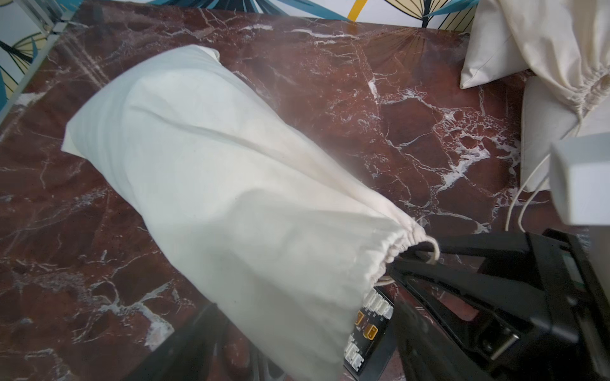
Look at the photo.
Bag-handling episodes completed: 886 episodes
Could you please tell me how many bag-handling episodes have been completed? 886 episodes have been completed.
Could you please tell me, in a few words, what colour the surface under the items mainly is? Dark reddish-brown
Which is the more faraway one, the point located at (366, 326) or the surface at (334, 118)? Return JSON. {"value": "surface at (334, 118)"}
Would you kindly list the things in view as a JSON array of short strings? ["white drawstring bag", "off-white drawstring fabric at the right", "black mechanical parts", "black item with white and orange pieces", "blurry white object at the right edge", "dark reddish-brown marbled surface", "colourful patterned surface"]
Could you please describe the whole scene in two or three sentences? A large white drawstring bag lies across a dark reddish-brown marbled surface, with black mechanical parts at its gathered opening. A black item with white and orange pieces is partly visible below the opening, and more off-white drawstring fabric is at the right. A colourful patterned surface runs along the top edge.
